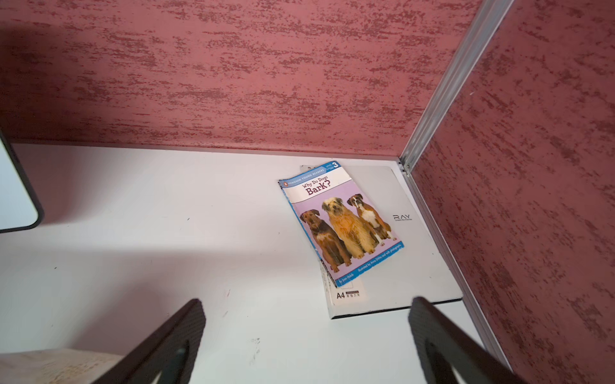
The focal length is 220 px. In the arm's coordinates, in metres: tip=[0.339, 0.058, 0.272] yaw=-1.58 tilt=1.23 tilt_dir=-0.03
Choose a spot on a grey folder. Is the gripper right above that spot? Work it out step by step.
Grey folder: pixel (419, 266)
Where the gripper would land: (290, 376)
Offset right in the picture ~ 0.228 m
Offset up in the picture ~ 0.149 m
Picture right, in the arm's axes = (cos(yaw), sin(yaw)) = (cos(-1.58), sin(-1.58)) = (-0.009, -1.000)
Picture up, in the arm's axes = (-sin(yaw), cos(yaw)) = (1.000, -0.009)
Move = offset right * picture right + offset up * picture up = 0.228 * (-0.009, -1.000) + 0.149 * (1.000, -0.009) = (0.147, -0.229) m
Target = tip + move = (0.339, 0.058) + (0.147, -0.229) = (0.486, -0.171) m
Distance to move = sqrt(0.147**2 + (-0.229)**2) = 0.272 m
Lined up (within 0.02 m)? 0.272 >= 0.02, so no
